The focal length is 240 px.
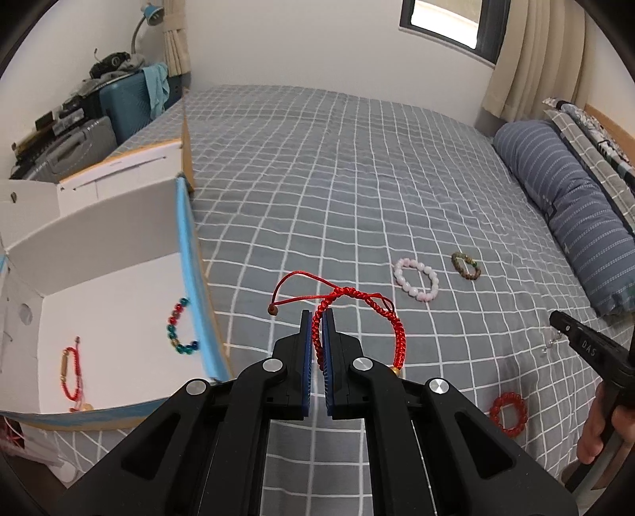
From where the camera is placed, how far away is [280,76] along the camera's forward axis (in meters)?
0.859

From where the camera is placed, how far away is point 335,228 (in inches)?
15.10

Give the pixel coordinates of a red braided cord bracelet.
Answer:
[357, 314]

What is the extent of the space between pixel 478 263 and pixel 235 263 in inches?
15.82

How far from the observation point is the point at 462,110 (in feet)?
2.786

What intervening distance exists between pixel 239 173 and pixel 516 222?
2.391ft

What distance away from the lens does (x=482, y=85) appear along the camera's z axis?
71.5cm

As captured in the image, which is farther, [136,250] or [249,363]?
[136,250]

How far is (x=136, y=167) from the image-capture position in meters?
0.370

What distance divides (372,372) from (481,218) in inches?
22.82

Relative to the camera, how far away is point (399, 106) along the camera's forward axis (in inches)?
33.84

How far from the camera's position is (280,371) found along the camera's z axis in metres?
0.070

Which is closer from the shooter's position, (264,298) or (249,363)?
(249,363)

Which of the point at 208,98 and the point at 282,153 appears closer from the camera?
the point at 282,153

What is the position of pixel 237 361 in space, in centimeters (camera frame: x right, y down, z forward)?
(-8.1, 10.5, 23.1)

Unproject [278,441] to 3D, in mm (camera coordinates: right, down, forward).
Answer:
(-35, 170, 182)

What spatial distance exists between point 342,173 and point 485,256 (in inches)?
13.83

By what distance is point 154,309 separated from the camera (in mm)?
251
